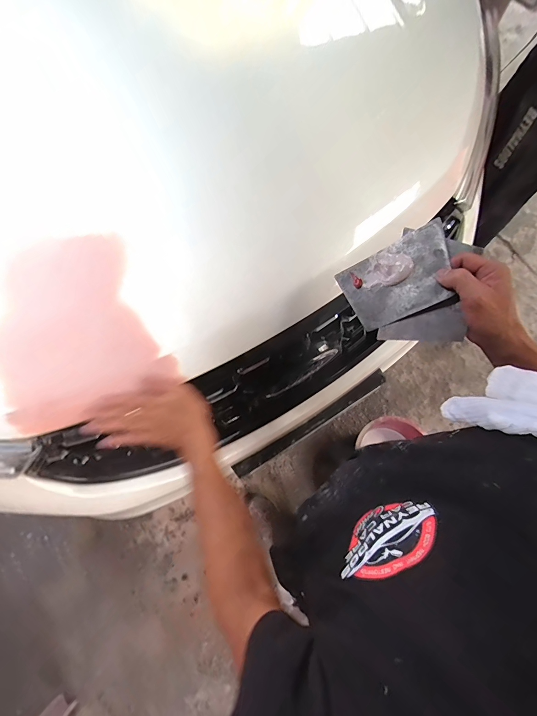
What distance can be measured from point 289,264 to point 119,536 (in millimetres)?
1232

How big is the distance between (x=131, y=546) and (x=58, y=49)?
1536mm

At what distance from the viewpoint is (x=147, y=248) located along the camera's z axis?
1229 mm

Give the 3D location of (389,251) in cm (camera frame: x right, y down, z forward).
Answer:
(16.3, -14.3, 44.7)

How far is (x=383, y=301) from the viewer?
1.468 feet

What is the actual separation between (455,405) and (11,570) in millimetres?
1662

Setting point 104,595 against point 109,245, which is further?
point 104,595

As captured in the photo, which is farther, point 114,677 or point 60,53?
point 114,677

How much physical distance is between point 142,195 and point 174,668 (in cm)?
163.1

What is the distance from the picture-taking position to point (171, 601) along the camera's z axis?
121.8cm

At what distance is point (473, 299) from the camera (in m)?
0.374

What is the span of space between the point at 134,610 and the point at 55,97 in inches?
64.17

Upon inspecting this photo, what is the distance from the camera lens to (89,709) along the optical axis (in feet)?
3.697

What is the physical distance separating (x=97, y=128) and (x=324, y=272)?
2.785 feet

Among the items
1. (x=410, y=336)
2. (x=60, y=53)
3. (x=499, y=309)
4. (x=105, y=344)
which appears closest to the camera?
(x=499, y=309)

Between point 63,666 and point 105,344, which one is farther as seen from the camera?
point 63,666

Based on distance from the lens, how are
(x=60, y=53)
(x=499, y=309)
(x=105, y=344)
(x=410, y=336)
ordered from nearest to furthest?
(x=499, y=309) → (x=410, y=336) → (x=105, y=344) → (x=60, y=53)

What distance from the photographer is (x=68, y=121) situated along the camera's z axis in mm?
927

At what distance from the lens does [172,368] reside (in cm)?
49.6

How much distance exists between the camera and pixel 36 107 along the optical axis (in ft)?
2.911

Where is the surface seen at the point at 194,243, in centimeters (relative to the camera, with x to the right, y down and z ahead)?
(-27.8, -43.2, 125.2)

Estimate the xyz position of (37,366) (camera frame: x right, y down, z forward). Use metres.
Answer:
(-0.320, 0.012, 0.461)

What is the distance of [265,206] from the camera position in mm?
1145
